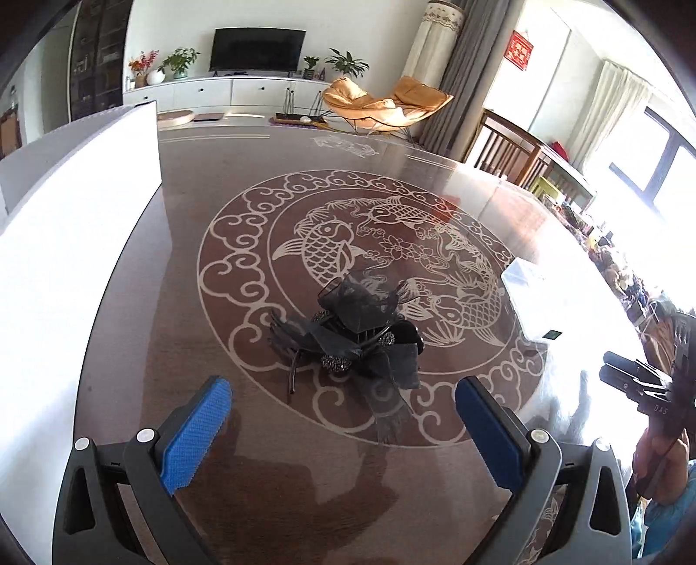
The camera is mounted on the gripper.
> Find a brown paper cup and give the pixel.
not in view
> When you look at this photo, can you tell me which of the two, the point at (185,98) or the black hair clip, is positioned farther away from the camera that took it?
the point at (185,98)
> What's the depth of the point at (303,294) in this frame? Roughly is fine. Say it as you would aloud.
nineteen centimetres
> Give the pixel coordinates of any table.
(182,330)
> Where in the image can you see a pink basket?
not in this picture
